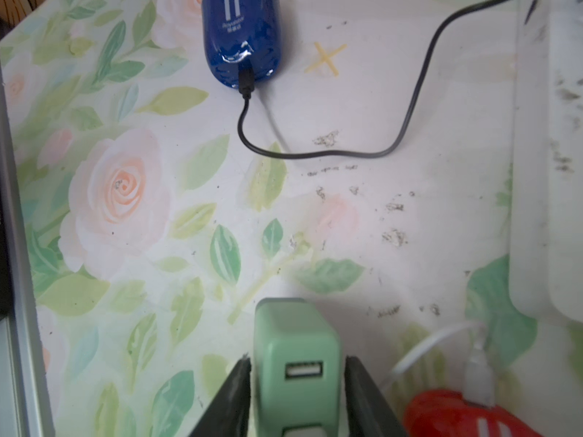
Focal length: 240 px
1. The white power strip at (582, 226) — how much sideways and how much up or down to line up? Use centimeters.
right by 10.7, up by 4.7
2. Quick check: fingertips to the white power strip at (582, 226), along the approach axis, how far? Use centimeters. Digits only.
2.2
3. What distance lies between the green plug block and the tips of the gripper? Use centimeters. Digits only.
1.9
